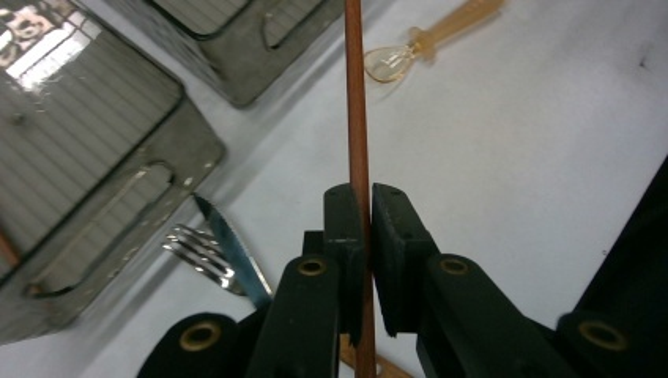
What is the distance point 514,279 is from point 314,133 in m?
0.158

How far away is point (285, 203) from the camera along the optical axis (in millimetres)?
220

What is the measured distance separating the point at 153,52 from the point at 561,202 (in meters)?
0.301

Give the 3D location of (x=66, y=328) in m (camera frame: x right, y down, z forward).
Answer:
(-0.157, 0.083, 0.200)

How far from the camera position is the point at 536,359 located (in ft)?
0.152

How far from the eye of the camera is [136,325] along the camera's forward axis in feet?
0.664

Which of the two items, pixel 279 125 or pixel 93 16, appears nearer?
pixel 93 16

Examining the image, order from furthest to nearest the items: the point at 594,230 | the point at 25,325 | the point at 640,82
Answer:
the point at 640,82 > the point at 594,230 > the point at 25,325

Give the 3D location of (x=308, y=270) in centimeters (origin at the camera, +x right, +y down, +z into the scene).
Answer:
(-0.5, 1.7, 7.0)

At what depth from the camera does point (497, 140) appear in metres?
0.233

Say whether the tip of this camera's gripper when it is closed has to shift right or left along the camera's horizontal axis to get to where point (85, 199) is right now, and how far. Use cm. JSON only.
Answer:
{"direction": "left", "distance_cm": 11.5}

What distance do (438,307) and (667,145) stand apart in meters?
0.277

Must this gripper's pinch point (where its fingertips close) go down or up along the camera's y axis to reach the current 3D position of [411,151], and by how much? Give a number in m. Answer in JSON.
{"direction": "up", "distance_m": 0.031}

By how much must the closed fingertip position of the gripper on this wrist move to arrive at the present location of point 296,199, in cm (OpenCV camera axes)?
(-3.4, 0.0, 10.9)

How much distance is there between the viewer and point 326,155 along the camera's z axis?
229 mm

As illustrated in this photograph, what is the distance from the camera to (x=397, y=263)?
74 mm

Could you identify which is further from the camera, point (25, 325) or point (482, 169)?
point (482, 169)

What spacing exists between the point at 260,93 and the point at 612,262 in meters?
0.253

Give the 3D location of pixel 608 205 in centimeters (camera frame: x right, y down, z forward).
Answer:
(18.2, 1.1, 22.2)

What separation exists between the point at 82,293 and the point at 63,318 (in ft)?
0.057

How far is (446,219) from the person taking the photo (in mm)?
219

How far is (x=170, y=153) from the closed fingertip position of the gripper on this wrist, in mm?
112

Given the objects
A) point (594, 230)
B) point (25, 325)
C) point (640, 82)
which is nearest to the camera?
point (25, 325)

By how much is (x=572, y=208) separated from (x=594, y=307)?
6.2 cm

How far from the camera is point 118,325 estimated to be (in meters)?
0.202

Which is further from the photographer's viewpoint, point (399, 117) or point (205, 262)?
point (399, 117)

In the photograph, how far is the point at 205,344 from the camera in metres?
0.054
